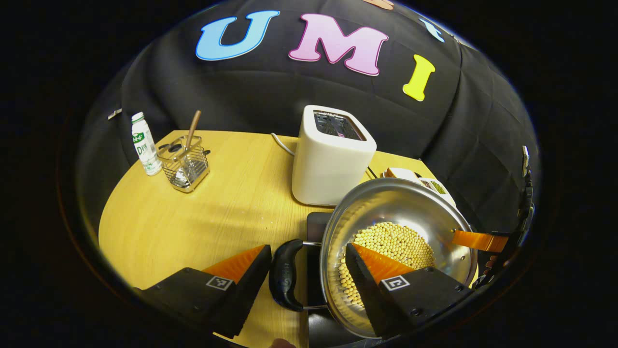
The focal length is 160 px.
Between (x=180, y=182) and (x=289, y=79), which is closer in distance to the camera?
(x=180, y=182)

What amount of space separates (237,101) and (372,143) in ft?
1.864

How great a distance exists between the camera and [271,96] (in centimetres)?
52.2

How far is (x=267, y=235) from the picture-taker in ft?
0.824

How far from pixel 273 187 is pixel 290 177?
0.187 feet

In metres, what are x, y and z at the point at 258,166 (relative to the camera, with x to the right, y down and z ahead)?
(-0.141, -0.034, 0.392)

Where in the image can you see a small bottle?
[145, 145]

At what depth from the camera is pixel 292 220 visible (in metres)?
0.288

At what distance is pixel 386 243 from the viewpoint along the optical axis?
0.209 m

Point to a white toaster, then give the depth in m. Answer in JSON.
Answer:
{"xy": [333, 154], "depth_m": 0.214}

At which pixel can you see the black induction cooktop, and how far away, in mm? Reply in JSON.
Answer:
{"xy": [316, 224], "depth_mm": 220}

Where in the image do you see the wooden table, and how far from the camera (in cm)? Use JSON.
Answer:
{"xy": [193, 217], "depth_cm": 23.0}

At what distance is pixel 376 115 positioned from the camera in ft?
1.988

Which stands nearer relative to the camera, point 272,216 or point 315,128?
point 315,128

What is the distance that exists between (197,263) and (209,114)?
64.2 centimetres

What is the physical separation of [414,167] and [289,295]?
639mm

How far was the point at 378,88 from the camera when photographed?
0.506m

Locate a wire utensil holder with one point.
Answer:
(186, 162)

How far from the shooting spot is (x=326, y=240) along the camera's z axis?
133mm

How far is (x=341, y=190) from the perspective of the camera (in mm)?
273

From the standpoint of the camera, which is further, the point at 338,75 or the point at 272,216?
the point at 338,75

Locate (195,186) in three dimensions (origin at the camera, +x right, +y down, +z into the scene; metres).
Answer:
(-0.265, 0.023, 0.280)
